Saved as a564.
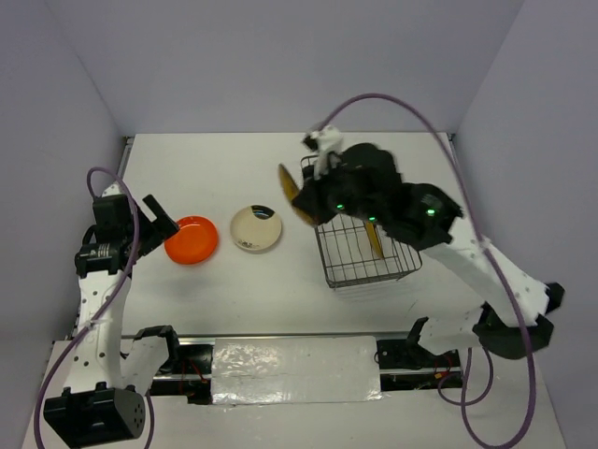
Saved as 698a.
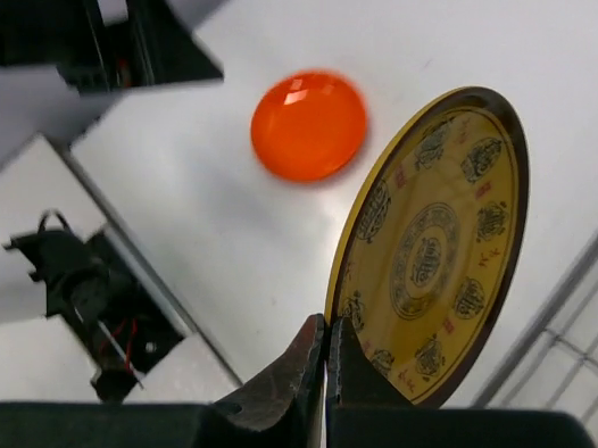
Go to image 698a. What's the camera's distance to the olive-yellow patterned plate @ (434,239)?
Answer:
The depth of the olive-yellow patterned plate @ (434,239) is 19.8 cm.
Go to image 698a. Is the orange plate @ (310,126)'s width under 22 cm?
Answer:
yes
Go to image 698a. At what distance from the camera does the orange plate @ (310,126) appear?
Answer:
The distance from the camera to the orange plate @ (310,126) comes out to 57.7 cm.
